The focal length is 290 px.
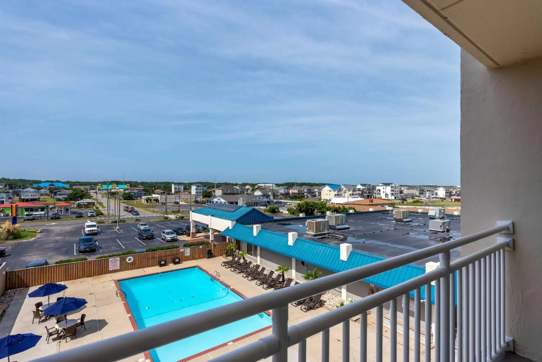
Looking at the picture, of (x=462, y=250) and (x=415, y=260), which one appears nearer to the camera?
(x=415, y=260)

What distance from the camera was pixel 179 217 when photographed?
42.7 meters

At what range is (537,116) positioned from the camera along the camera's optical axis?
225 cm

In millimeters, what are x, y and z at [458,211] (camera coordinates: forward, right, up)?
(24922, 16277, -2667)

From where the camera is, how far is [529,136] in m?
2.29

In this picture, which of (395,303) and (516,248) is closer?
(395,303)

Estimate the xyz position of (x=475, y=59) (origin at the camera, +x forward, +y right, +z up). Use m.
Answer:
(2.56, 1.83, 1.08)

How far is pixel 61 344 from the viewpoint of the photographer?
8914mm

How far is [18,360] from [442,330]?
12847 millimetres

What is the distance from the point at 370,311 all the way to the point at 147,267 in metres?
18.2

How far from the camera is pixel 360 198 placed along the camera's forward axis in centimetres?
6028

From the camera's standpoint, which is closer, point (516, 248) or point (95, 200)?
point (516, 248)

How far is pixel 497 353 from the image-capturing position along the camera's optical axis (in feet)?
7.29

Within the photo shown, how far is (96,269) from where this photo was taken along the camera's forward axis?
15602mm

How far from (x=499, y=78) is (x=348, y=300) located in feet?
31.6

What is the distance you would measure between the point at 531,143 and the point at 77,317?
45.0 feet

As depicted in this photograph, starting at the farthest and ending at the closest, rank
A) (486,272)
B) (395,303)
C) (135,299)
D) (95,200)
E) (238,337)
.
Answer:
(95,200) → (135,299) → (238,337) → (486,272) → (395,303)

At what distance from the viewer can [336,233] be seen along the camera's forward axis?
1495 cm

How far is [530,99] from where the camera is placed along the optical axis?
7.52 ft

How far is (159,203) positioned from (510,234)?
253 ft

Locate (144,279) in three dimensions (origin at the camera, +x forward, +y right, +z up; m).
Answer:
(15.60, -6.87, -5.37)

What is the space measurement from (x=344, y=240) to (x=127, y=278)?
11.5 metres

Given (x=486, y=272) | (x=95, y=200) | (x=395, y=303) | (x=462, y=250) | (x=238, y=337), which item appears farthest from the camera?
(x=95, y=200)
